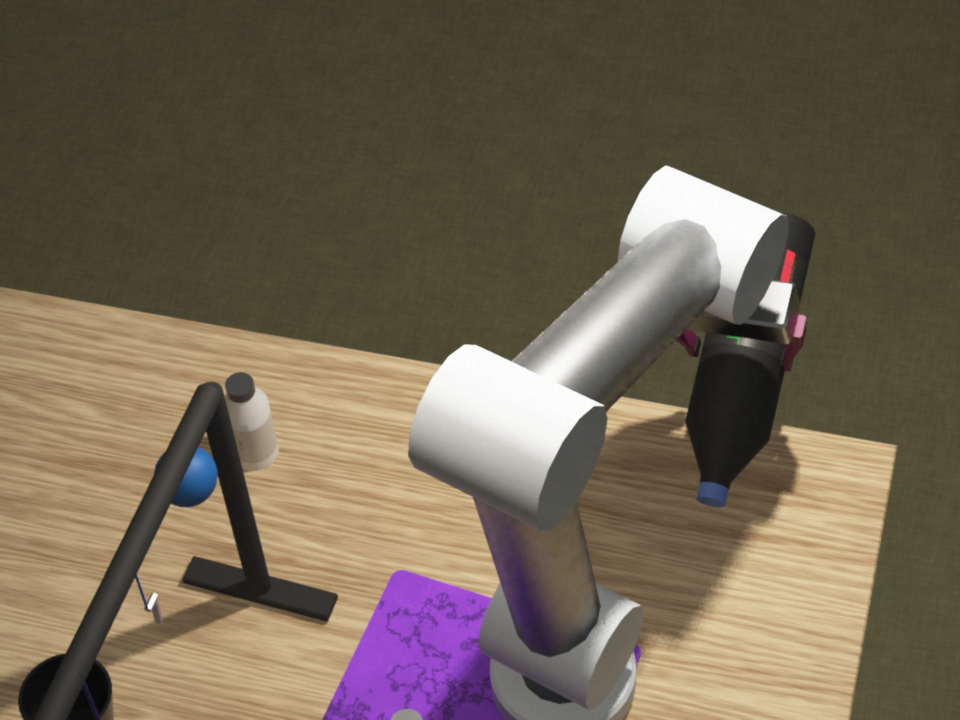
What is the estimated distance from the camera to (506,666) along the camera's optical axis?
2.154 meters

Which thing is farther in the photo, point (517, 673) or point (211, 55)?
point (211, 55)

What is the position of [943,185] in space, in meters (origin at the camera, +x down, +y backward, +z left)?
(-0.274, -3.451, -0.728)

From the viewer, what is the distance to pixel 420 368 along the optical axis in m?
2.422

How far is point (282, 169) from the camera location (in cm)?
354.2

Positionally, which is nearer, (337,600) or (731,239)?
(731,239)

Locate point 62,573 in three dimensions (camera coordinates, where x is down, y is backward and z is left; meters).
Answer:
(0.222, -2.287, 0.435)

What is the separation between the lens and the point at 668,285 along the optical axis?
6.188 feet

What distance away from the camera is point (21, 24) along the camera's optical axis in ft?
12.375

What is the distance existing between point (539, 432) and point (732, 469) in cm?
58.2

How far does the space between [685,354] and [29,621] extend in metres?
1.311

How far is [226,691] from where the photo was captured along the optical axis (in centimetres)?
219.5

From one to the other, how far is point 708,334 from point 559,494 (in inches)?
23.17

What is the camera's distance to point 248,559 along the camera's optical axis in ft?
7.180

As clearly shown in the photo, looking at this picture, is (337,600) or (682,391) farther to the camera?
(682,391)

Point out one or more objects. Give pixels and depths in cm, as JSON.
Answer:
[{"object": "bottle", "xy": [251, 422], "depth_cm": 228.3}]

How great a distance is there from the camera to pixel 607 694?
2.107 metres

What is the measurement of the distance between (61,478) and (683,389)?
1162 mm
